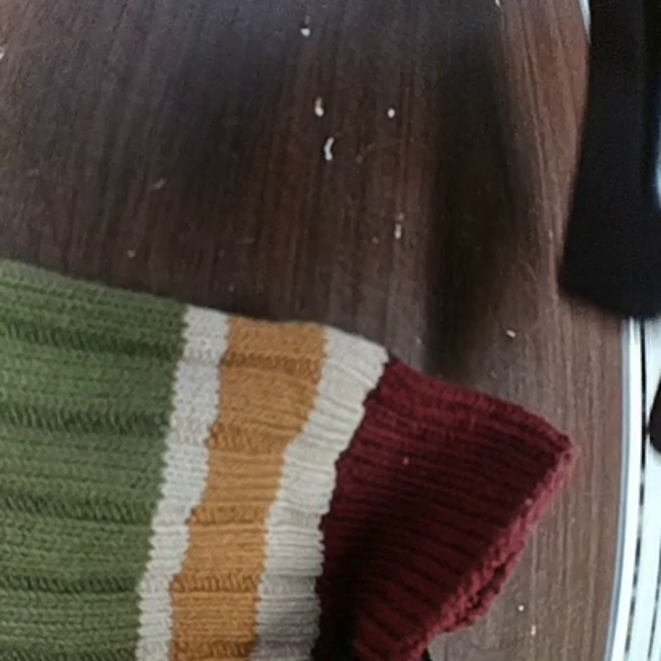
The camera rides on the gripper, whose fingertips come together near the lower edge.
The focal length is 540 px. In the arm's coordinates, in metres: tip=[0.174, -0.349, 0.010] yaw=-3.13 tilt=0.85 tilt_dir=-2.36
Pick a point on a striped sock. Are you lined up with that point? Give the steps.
Striped sock: at (119, 496)
Going straight down, the gripper lands at: (355, 648)
Error right in the image ≈ -0.047 m
Error up in the image ≈ 0.033 m
Image right, in the arm's axes = (cos(yaw), sin(yaw)) = (cos(-3.13), sin(-3.13)) = (-1.000, -0.012)
Image up, in the arm's axes = (-sin(yaw), cos(yaw)) = (0.012, -1.000)
Move = error right × image right + error up × image up = -0.047 × (-1.000, -0.012) + 0.033 × (0.012, -1.000) = (0.047, -0.032) m
Target = tip + move = (0.174, -0.349) + (0.047, -0.032) = (0.221, -0.381) m
Distance to move = √(0.047² + (-0.032)²) = 0.057 m
Lined up (within 0.02 m)? 0.057 ≥ 0.02, so no
